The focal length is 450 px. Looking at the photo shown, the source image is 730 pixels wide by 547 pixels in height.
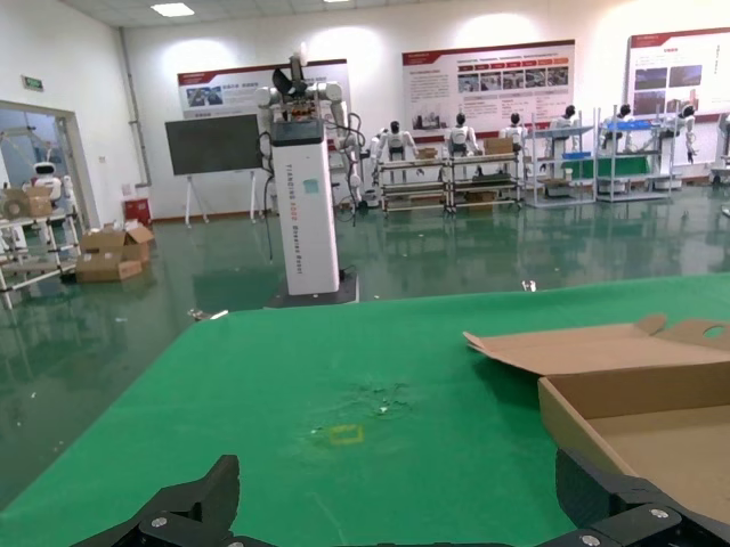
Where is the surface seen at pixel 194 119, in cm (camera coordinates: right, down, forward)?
(-249.7, -227.3, 664.2)

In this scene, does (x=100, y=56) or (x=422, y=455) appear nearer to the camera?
(x=422, y=455)

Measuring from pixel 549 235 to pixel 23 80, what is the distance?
6092 mm

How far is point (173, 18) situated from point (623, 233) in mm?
6433

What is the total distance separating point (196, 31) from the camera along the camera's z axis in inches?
251.93

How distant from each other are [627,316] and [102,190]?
22.600 feet

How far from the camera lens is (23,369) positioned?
2.68m

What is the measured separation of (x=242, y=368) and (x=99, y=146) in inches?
265.71

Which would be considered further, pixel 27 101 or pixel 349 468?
pixel 27 101

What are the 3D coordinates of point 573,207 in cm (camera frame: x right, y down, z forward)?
(255.6, -76.7, 538.9)

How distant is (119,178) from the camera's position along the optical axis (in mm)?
6488

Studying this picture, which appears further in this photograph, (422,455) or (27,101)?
(27,101)

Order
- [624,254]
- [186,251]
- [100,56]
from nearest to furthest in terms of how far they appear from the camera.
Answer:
[624,254], [186,251], [100,56]

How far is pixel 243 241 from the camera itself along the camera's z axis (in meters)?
5.32

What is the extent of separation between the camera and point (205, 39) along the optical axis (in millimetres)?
6412

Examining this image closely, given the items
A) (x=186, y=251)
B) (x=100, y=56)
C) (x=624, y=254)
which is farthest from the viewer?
(x=100, y=56)

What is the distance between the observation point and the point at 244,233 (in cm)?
570.0

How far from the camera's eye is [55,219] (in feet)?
15.39

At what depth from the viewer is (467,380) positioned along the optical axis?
61.5cm

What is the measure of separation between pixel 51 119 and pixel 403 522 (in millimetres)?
6968

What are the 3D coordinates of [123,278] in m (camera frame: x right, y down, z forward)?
(-2.406, 0.074, 4.495)

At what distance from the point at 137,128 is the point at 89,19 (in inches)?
58.50

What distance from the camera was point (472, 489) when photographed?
422mm
